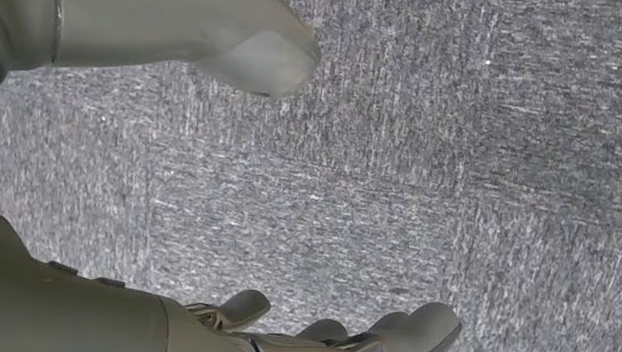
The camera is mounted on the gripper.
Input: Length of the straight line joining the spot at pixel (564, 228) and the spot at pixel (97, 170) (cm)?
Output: 76.1 centimetres.
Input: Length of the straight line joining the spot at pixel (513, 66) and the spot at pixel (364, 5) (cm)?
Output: 20.7 centimetres.
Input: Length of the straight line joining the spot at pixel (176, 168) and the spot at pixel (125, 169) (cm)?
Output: 10.6 centimetres.
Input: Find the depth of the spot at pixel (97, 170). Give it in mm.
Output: 909 millimetres.
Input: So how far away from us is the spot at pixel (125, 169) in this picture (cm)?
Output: 88.5 centimetres.
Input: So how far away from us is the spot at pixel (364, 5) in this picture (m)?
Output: 0.675 metres.
